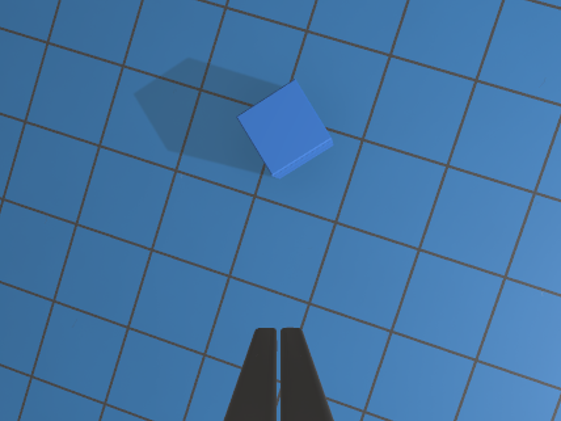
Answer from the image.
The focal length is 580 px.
What's the straight distance from the cube @ column 285, row 130 over to the surface at column 271, row 197?
[A] 11.3 centimetres
[B] 5.8 centimetres
[C] 21.8 centimetres
[D] 3.0 centimetres
Answer: B
Estimate the camera's range to the surface at column 409, row 3.
[A] 37.2 centimetres
[B] 78.8 centimetres
Answer: A
Is it the surface at column 19, row 81 or the cube @ column 285, row 130 that's closer to the camera?
[A] the surface at column 19, row 81
[B] the cube @ column 285, row 130
Answer: B
Is the surface at column 414, row 407 more distant from the camera than 20 centimetres?
[A] No
[B] Yes
Answer: B
Please tell me the depth of the surface at column 258, row 231 as seen from the camera.
[A] 24.5 centimetres
[B] 38.5 centimetres
Answer: B
Say how far the surface at column 414, row 407 is from the surface at column 306, row 189.
[A] 41.2 centimetres
[B] 9.8 centimetres
[C] 25.6 centimetres
[D] 15.9 centimetres
Answer: D
